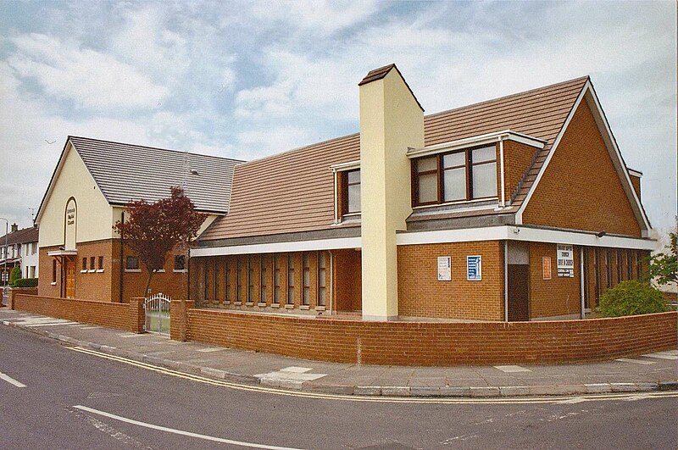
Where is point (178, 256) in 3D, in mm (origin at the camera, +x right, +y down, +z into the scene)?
(-8711, 1701, 33094)

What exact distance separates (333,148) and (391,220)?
33.6ft

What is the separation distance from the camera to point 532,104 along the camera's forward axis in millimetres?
22734

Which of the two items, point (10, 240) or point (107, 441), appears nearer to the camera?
point (107, 441)

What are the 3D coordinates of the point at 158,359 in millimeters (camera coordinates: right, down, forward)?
(-4729, 3522, 15945)

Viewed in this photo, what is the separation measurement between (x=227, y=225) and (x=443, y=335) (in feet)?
68.2

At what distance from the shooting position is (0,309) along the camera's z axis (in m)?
36.0

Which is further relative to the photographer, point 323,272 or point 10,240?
point 10,240

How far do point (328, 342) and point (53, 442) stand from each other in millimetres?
7394

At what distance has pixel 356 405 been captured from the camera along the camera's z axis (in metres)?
10.7

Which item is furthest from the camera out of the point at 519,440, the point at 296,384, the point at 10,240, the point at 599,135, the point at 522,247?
the point at 10,240

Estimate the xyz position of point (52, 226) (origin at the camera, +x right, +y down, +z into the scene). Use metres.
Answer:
(-18.11, 0.11, 38.62)

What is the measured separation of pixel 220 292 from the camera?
3127 centimetres

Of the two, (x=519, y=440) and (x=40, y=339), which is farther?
(x=40, y=339)

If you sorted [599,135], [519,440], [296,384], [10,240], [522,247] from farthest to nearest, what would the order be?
[10,240] > [599,135] > [522,247] > [296,384] > [519,440]

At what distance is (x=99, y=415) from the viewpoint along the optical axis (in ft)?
31.8

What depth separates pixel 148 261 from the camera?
28672 mm

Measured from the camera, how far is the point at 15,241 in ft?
244

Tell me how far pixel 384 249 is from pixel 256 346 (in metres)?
5.88

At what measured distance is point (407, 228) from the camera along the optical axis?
69.5 ft

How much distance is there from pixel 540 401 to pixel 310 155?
22.3m

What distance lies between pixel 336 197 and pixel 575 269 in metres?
9.30

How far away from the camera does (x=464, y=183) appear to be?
2033cm
